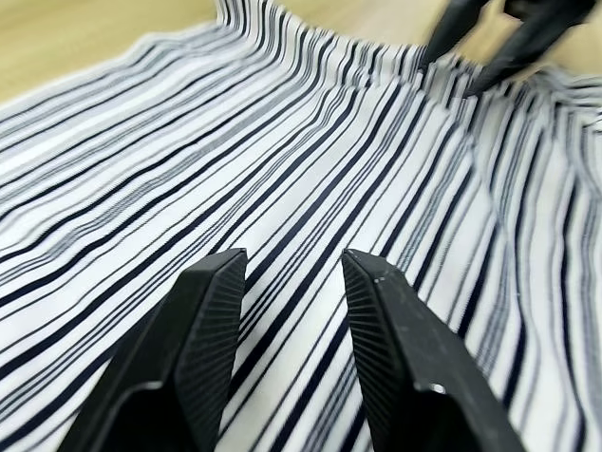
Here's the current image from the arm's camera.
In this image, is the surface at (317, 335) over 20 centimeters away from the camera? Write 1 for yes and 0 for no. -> 0
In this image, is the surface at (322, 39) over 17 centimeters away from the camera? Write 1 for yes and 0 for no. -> 1
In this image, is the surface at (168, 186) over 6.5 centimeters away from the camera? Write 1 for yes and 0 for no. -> 1
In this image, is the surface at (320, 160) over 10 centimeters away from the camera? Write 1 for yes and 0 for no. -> 1
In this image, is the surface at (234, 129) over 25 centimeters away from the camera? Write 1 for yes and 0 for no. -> 0
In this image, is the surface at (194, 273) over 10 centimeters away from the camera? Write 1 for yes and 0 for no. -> 0
